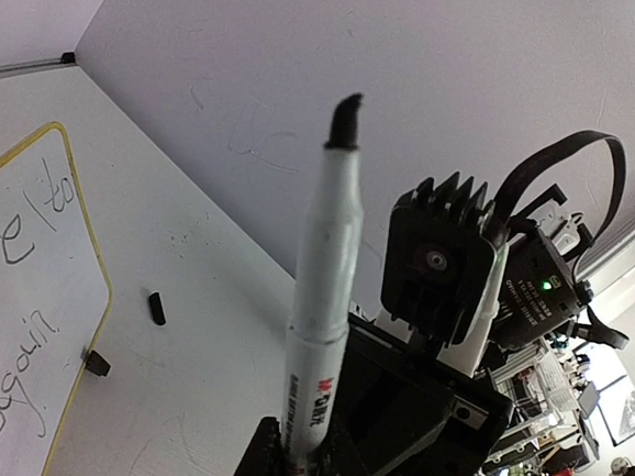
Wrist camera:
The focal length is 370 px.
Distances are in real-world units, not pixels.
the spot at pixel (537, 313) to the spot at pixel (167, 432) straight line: 14.4 in
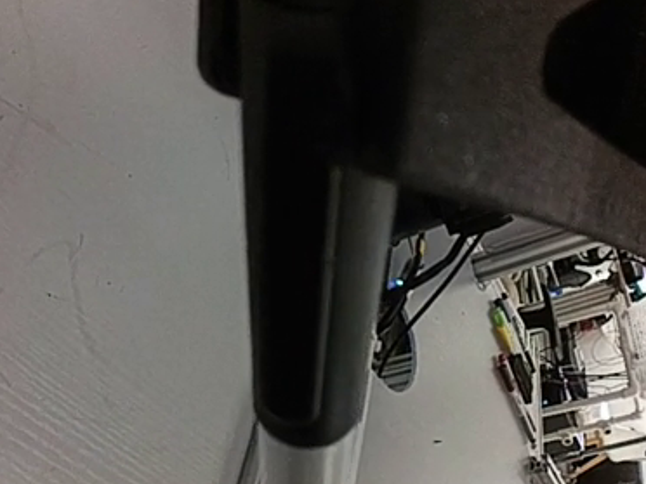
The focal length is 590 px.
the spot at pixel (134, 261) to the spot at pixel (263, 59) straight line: 11.2 in
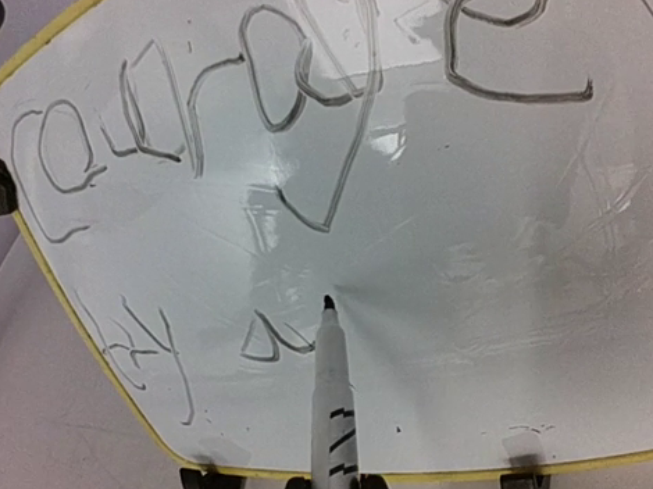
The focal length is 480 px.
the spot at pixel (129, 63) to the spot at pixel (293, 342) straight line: 4.2 in
